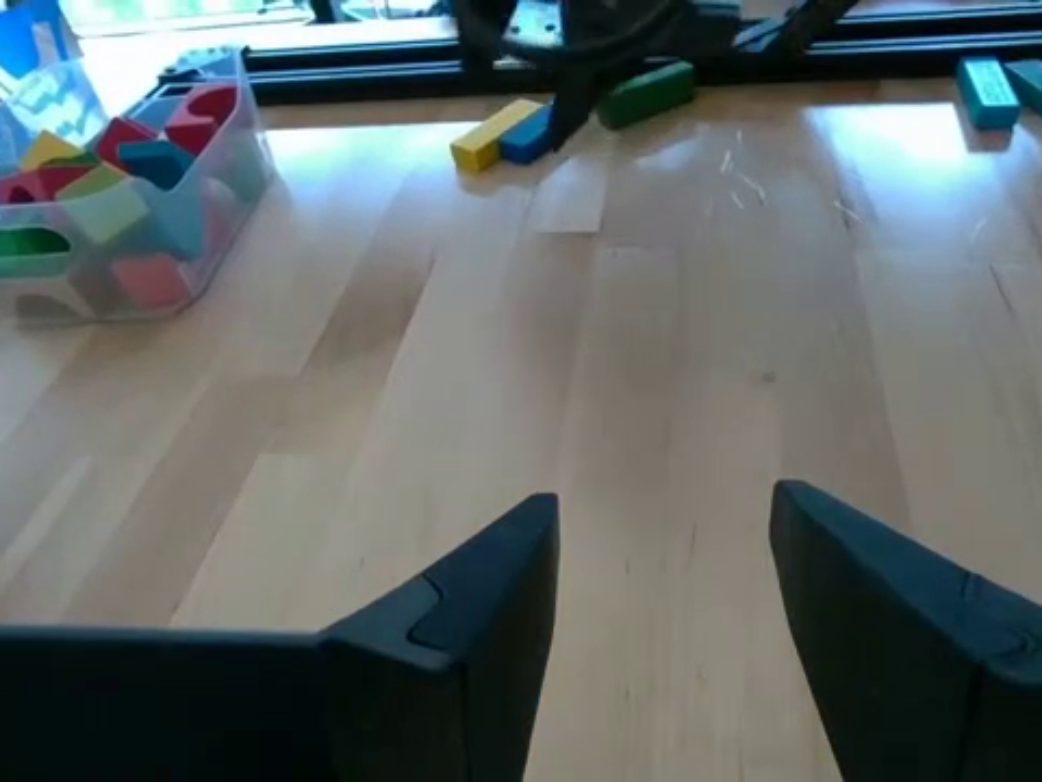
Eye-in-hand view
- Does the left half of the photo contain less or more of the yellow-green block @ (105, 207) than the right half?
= more
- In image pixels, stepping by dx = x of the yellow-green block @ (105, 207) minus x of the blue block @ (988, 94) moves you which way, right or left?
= left
